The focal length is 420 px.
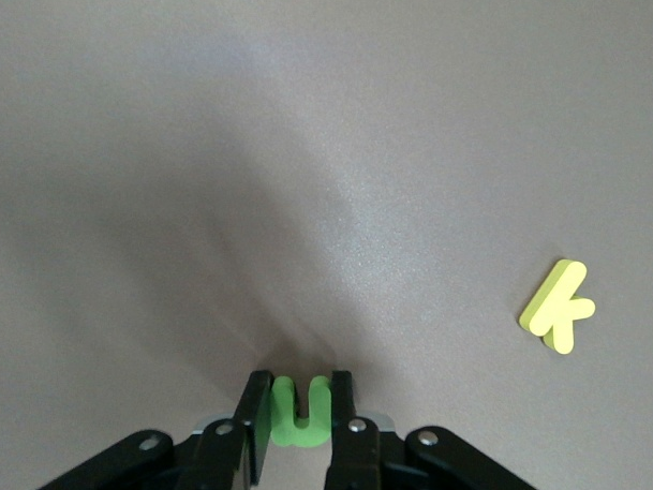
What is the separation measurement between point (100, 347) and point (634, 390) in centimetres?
21.5

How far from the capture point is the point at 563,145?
16.2cm

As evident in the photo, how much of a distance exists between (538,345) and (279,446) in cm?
11.1

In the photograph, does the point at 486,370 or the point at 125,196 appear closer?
the point at 125,196

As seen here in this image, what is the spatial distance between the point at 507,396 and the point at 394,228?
0.275ft

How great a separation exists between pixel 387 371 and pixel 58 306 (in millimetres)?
122

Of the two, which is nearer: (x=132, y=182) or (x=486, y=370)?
(x=132, y=182)

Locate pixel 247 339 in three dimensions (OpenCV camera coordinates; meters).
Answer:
(-0.029, 0.035, 0.153)

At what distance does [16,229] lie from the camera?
0.463ft

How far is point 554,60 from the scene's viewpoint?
159 millimetres

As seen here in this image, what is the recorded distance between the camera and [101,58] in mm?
140

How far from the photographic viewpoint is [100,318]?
0.147 metres

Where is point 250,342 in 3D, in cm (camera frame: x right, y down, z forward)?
(-2.8, 3.6, 15.4)

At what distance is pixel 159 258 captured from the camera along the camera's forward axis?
148 millimetres

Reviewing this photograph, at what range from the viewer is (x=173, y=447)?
112 millimetres

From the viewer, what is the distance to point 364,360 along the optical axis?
0.522ft

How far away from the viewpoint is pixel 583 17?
15.9cm

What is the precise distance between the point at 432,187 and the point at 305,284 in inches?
2.39

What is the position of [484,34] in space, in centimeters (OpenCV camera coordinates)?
(6.0, -7.9, 15.5)

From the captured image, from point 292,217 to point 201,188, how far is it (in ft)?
0.111
